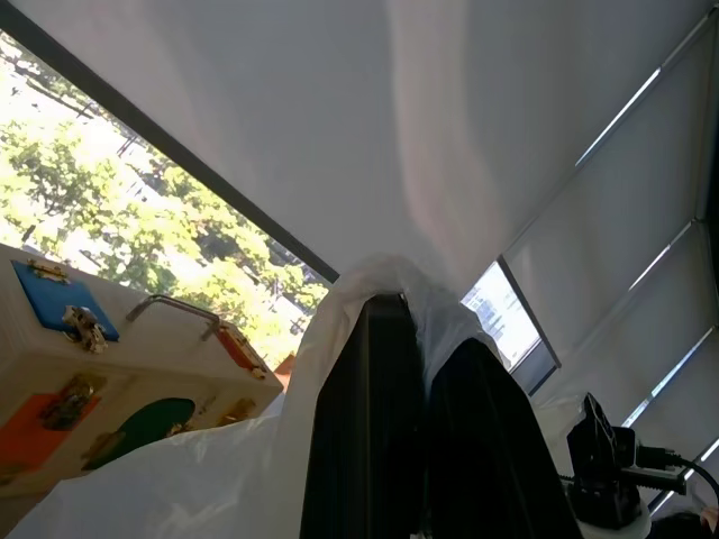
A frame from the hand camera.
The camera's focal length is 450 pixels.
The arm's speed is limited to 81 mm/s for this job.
> Please tell me whether the wooden latch box near <101, 381> or the surface at <21, 344> is farther from the camera.
The farther one is the wooden latch box near <101, 381>.
> The wooden latch box near <101, 381> from the surface at <254, 180>, distance?
Around 575 millimeters.
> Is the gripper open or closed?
Nearly closed
> The surface at <173, 21> or the surface at <237, 97>: which one is farther away from the camera?
The surface at <237, 97> is further away.
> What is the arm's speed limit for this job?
81 mm/s
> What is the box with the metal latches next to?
It is next to a window with leafy trees outside.
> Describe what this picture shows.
A tilted view past two black gripper fingers and white plastic sheeting shows a wooden box with colourful latched doors, a bright window with trees outside, and a pale ceiling with narrow strips of light.
